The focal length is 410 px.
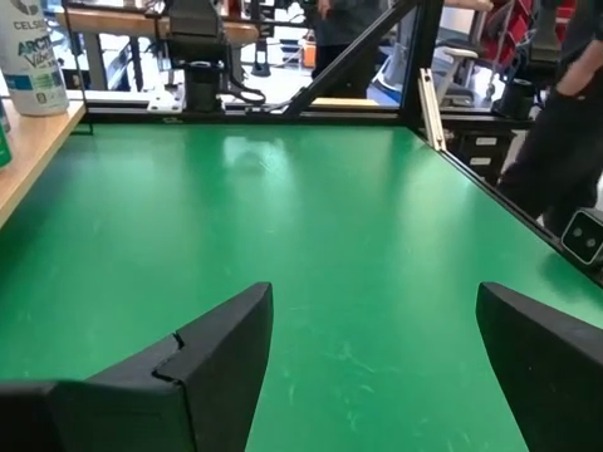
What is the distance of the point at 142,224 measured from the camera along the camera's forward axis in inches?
16.29

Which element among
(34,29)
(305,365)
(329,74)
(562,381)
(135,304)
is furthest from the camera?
(329,74)

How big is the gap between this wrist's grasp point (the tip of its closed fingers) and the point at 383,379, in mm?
182

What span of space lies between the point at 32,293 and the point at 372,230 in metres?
0.299

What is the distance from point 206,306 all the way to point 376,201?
245 mm

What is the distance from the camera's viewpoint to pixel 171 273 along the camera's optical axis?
0.352m

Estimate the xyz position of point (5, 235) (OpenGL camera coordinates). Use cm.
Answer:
(-26.3, -0.9, -38.5)

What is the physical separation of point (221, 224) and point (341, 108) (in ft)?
1.307

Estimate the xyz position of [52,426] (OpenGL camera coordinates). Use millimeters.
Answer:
(-22, -18, -38)

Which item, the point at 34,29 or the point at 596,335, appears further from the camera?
the point at 34,29

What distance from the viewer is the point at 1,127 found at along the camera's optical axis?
374 millimetres

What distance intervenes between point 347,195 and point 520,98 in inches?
18.72

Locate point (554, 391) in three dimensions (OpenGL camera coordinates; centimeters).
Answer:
(4.7, -3.1, -7.0)

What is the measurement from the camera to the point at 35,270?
13.66 inches

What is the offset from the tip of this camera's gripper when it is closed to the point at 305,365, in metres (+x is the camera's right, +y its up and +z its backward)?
(-0.017, -0.074, -0.165)

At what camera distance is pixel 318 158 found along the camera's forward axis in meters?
0.578

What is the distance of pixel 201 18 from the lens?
0.610 meters

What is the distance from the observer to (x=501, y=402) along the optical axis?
9.98 inches

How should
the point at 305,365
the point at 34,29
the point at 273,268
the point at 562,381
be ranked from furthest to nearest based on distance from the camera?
1. the point at 34,29
2. the point at 273,268
3. the point at 305,365
4. the point at 562,381

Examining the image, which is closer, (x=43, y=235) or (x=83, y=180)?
(x=43, y=235)

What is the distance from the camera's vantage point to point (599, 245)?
0.349m

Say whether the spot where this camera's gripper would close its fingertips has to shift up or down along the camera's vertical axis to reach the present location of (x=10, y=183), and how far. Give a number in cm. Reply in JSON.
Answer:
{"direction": "up", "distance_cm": 5.6}

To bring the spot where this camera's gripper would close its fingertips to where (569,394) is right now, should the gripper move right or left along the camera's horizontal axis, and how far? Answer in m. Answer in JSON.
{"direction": "right", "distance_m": 0.027}

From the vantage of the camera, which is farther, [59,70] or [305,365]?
[59,70]

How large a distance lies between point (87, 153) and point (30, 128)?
0.231ft

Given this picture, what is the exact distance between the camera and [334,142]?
2.109ft

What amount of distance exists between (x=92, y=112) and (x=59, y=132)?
174mm
